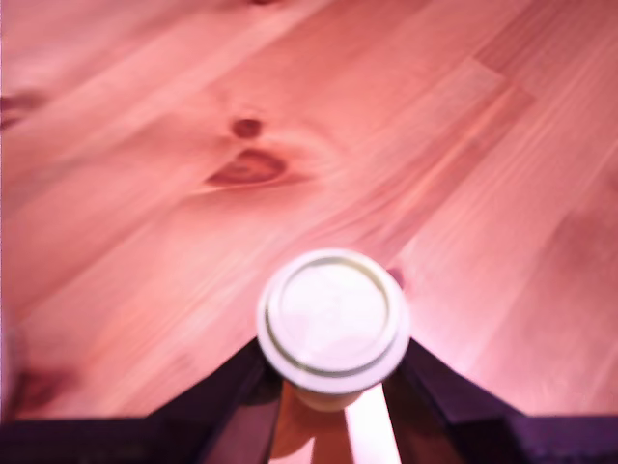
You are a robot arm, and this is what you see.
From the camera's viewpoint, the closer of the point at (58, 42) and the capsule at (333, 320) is the capsule at (333, 320).
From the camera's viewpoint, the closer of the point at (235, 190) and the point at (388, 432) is the point at (388, 432).
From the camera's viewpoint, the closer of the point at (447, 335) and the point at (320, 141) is the point at (447, 335).
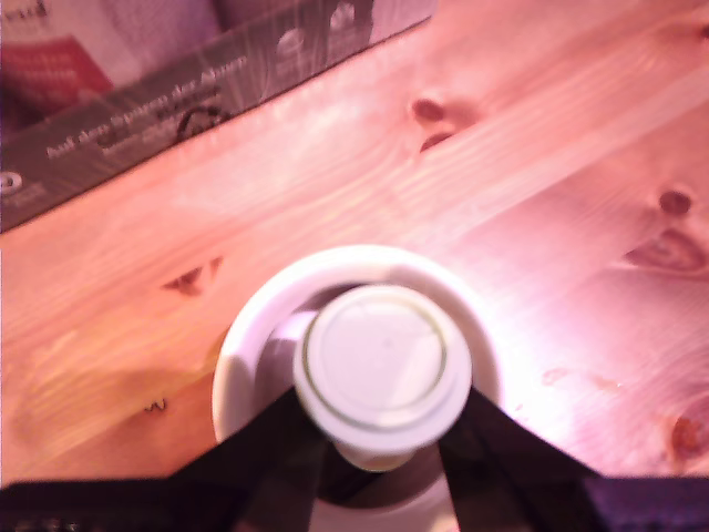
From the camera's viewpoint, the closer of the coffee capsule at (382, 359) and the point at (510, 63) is the coffee capsule at (382, 359).
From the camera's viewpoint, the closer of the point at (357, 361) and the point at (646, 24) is the point at (357, 361).
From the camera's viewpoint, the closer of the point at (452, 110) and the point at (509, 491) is the point at (509, 491).
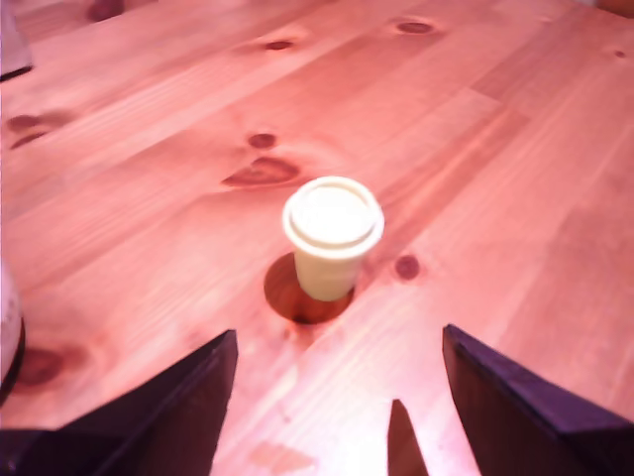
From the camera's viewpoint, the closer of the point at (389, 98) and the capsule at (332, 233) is the capsule at (332, 233).
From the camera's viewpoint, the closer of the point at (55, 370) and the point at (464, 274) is the point at (55, 370).
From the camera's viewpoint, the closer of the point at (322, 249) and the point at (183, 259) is the point at (322, 249).
